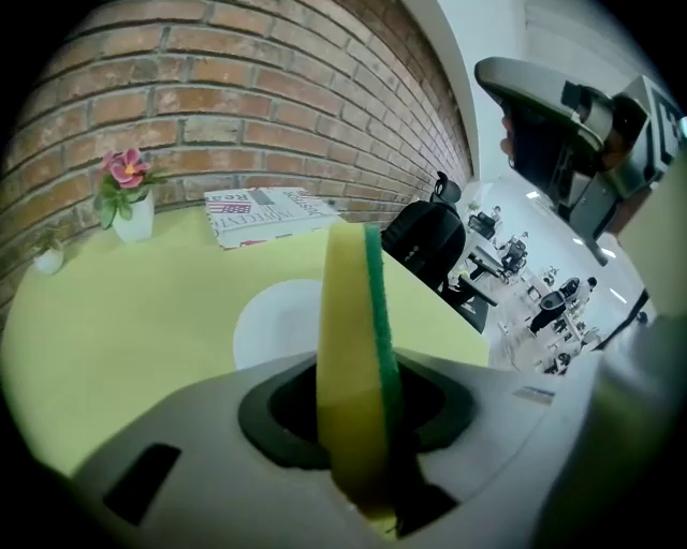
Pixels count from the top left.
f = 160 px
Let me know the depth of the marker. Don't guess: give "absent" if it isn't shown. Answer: absent
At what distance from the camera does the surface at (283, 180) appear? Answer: Around 37.3 cm.
